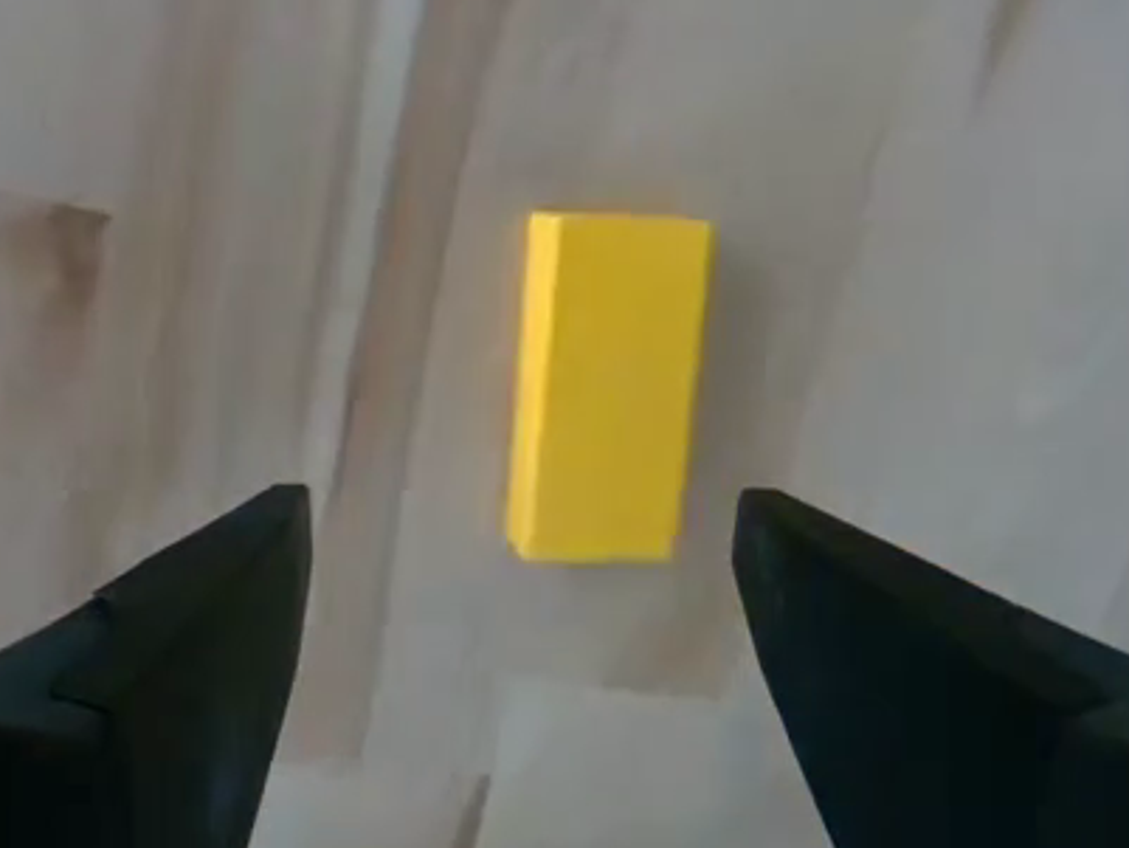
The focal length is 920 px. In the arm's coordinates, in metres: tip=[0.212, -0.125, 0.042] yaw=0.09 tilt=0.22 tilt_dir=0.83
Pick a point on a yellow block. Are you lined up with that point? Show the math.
Yellow block: at (612, 381)
Where the gripper would land: (460, 416)
Gap right in the picture ≈ 0.023 m
Gap up in the picture ≈ 0.009 m
Picture right, in the arm's axes = (cos(yaw), sin(yaw)) = (cos(0.09), sin(0.09)) = (0.996, 0.090)
Picture up, in the arm's axes = (-sin(yaw), cos(yaw)) = (-0.090, 0.996)
Move = gap right * picture right + gap up * picture up = 0.023 * (0.996, 0.090) + 0.009 * (-0.090, 0.996) = (0.022, 0.011) m
Target = tip + move = (0.212, -0.125) + (0.022, 0.011) = (0.234, -0.114) m
Length of the move = sqrt(0.022^2 + 0.011^2) = 0.025 m
Lined up (within 0.02 m)? 0.025 >= 0.02, so no
